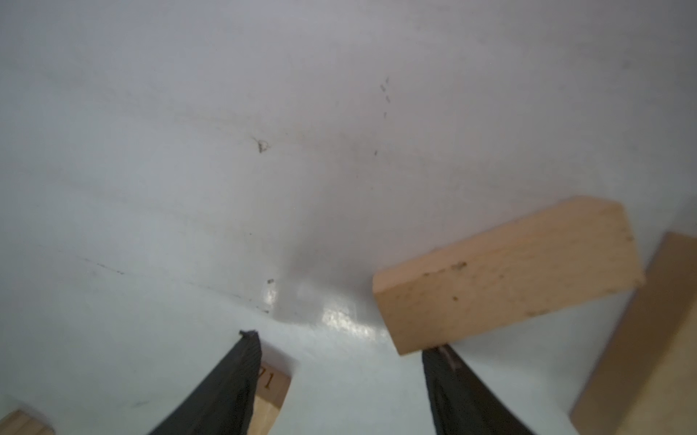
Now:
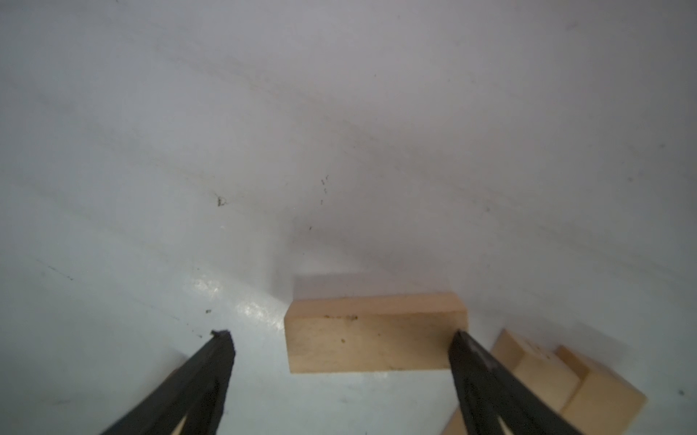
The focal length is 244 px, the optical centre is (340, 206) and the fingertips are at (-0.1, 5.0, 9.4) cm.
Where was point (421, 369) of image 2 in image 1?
[574, 303]
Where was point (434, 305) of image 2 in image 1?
[570, 215]
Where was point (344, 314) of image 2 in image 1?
[447, 265]
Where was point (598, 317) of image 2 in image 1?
out of view
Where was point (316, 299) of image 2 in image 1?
[402, 262]
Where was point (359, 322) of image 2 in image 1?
[471, 269]
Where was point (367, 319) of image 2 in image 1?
[480, 260]
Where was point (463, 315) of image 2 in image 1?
[618, 212]
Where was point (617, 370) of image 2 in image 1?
out of view
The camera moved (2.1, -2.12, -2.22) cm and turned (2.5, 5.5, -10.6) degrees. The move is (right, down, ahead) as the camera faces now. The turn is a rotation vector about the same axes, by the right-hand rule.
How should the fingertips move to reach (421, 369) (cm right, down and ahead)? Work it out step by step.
Match in image 1: (574, 303)
Lens distortion: small
Corrected for the turn = (574, 303) rotated by (-2.5, -5.5, 10.6) degrees = (516, 345)
Disparity in x = 516 − 421 = 95 px
Pixels from centre = 516 − 340 = 176 px
Depth = (focal length × move right − pixels from centre × move ahead) ÷ disparity = (244 × 2.1 − 176 × (-2.22)) ÷ 95 = (512.4 − (-390.72)) ÷ 95 = 903.12 ÷ 95 = 9.5 cm
Right of the camera ≈ 3.2 cm
Down from the camera ≈ 6.0 cm
Offset = (right, down, depth) − fingertips = (3.2, 6.0, 9.5) − (-0.1, 5.0, 9.4) = (3.3, 1.0, 0.1) cm
Between the fingers? maybe
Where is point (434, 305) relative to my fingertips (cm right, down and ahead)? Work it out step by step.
Match in image 1: (570, 215)
Lens distortion: small
Corrected for the turn = (570, 215) rotated by (-2.5, -5.5, 10.6) degrees = (525, 262)
Disparity in x = 525 − 434 = 91 px
Pixels from centre = 525 − 340 = 185 px
Depth = (focal length × move right − pixels from centre × move ahead) ÷ disparity = (244 × 2.1 − 185 × (-2.22)) ÷ 91 = (512.4 − (-410.7)) ÷ 91 = 923.1 ÷ 91 = 10.1 cm
Right of the camera ≈ 3.9 cm
Down from the camera ≈ 3.8 cm
Offset = (right, down, depth) − fingertips = (3.9, 3.8, 10.1) − (-0.1, 5.0, 9.4) = (4.0, -1.2, 0.7) cm
Between the fingers? maybe
